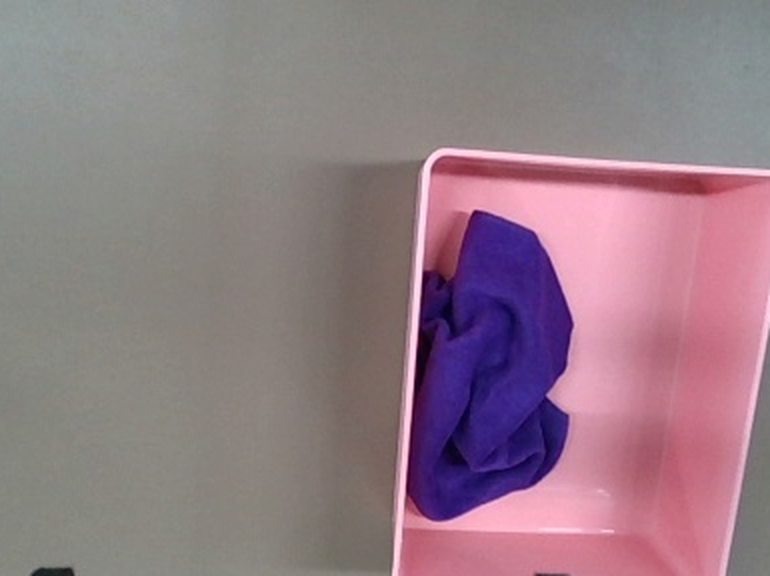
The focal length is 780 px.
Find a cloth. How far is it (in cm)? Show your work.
Location: (497, 367)
Edges: (483, 505), (507, 220)
Apparent size = sqrt((507 - 483)**2 + (505 - 220)**2) = 286 px
Real size ~ 22.7 cm
Depth = focal length * real size / apparent size = 780 * 22.7 / 286 = 61.9 cm
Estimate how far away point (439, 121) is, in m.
0.57
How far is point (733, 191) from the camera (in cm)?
55.4
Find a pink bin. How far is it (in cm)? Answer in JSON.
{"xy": [729, 405], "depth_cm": 54.9}
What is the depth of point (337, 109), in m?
0.56
